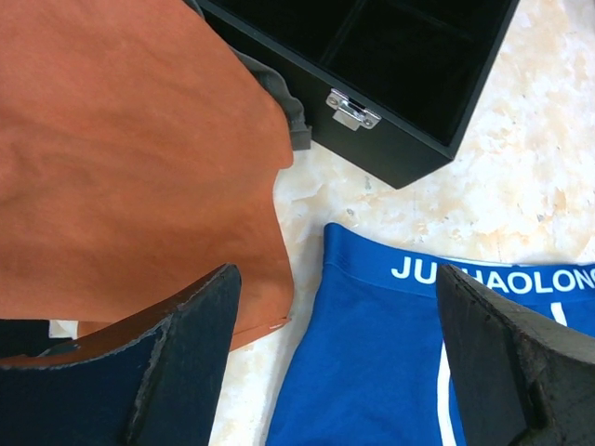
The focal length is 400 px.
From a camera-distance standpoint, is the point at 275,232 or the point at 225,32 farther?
the point at 275,232

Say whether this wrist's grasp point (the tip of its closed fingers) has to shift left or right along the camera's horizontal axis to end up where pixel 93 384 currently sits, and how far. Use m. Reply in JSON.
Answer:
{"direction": "left", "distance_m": 0.046}

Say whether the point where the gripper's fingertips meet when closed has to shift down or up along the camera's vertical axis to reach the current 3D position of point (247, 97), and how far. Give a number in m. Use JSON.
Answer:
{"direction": "up", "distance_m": 0.086}

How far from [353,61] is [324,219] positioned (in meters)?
0.11

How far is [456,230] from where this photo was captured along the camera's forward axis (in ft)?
0.98

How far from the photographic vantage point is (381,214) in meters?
0.29

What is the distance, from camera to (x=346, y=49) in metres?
0.25

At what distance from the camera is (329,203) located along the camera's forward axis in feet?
0.93

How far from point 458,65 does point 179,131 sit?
19.0cm

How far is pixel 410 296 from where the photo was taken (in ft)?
0.91

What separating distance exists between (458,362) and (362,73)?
0.21 metres

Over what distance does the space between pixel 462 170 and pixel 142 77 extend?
0.767 feet

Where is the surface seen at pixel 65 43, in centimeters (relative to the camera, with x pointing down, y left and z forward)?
(-8.0, 10.3, 18.8)

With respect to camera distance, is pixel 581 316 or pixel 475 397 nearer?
pixel 475 397

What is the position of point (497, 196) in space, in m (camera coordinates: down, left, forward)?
(-0.021, -0.162, 0.310)

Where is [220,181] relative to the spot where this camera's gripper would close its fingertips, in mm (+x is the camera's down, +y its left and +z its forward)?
(-41, 55, 70)

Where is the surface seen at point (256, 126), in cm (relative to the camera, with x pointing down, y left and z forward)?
(-5.2, 2.2, 22.2)

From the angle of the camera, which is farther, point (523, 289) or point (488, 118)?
point (488, 118)

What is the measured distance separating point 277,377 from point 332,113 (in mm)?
169

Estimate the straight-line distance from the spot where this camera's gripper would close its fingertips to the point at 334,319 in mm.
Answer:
123

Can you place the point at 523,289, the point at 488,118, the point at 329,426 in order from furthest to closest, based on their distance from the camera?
the point at 488,118 → the point at 523,289 → the point at 329,426

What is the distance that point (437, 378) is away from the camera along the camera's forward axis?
0.27 meters

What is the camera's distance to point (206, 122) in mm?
207

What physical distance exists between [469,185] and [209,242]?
0.665 feet

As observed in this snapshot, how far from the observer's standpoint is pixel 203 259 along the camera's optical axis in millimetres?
233

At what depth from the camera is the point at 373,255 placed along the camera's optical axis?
27.5cm

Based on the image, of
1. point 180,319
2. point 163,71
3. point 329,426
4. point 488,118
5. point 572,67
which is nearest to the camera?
point 180,319
